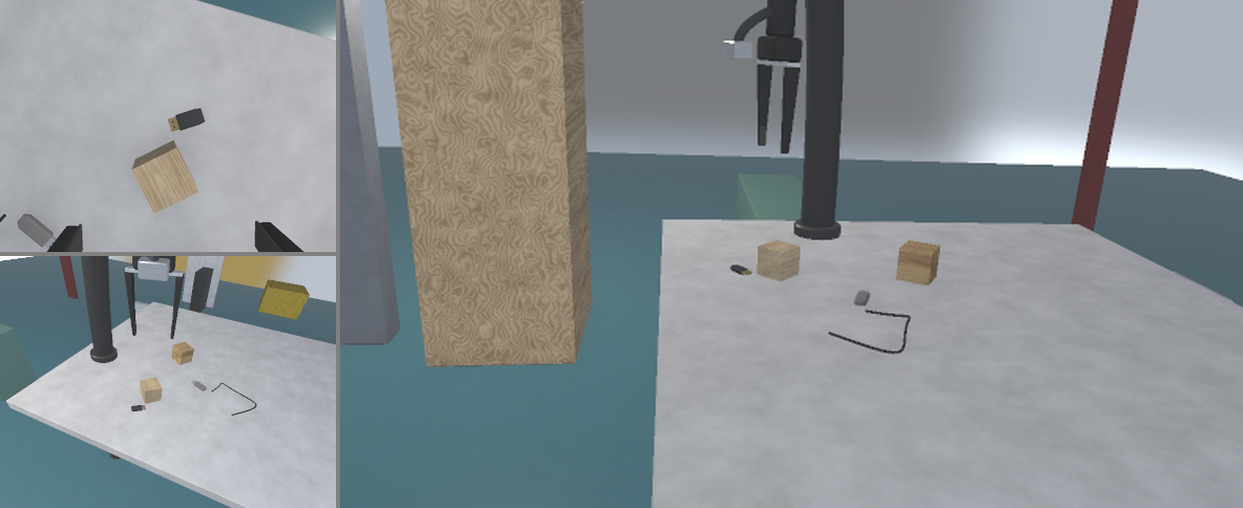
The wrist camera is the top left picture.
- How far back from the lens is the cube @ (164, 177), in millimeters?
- Somewhere near 284 mm.
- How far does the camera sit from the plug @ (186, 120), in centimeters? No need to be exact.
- That's 32 cm.
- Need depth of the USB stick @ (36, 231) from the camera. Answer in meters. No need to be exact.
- The depth is 0.32 m.
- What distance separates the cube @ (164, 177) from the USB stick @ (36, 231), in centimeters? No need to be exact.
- Roughly 16 cm in a straight line.
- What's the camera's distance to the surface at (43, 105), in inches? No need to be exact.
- 13 in from the camera.
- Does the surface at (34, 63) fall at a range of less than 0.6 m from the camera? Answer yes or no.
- yes
